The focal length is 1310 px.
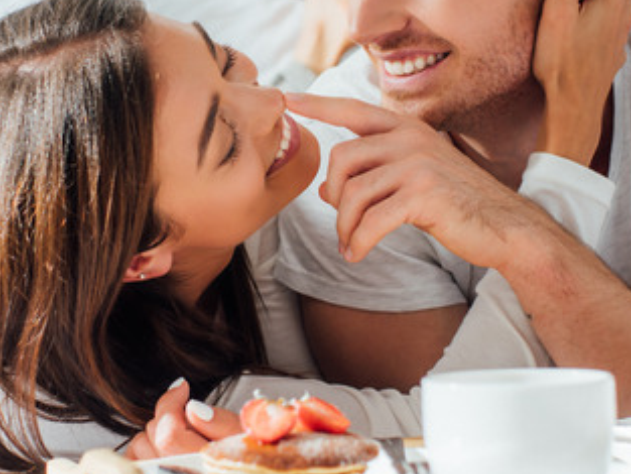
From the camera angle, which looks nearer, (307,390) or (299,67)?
(307,390)

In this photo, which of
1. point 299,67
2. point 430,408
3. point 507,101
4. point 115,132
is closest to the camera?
point 430,408

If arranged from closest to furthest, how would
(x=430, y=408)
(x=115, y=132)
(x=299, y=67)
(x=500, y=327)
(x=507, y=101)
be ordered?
(x=430, y=408) < (x=115, y=132) < (x=500, y=327) < (x=507, y=101) < (x=299, y=67)

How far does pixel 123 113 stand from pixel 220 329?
1.19 ft

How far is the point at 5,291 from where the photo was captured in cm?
111

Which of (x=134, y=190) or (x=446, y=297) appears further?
(x=446, y=297)

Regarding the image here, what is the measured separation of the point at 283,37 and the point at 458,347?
1.03 m

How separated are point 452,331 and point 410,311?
0.19 ft

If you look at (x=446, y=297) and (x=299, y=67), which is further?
(x=299, y=67)

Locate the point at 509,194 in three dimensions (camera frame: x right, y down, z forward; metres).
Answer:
(0.20, -0.04, 1.34)

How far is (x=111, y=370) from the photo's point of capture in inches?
48.0

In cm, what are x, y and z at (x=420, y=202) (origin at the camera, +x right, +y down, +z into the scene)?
(10, -3, 127)

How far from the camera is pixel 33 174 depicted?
3.62 feet

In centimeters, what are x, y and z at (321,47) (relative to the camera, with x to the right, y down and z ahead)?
(1, -31, 214)

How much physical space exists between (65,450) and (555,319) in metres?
0.48

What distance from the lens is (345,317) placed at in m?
1.48

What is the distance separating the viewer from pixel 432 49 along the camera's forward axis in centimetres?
151

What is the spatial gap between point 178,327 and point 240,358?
9cm

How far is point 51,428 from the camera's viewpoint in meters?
1.20

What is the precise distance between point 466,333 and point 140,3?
47 cm

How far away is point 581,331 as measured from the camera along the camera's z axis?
1291 mm

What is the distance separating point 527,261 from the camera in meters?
1.29

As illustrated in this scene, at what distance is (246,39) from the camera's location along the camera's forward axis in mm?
2230
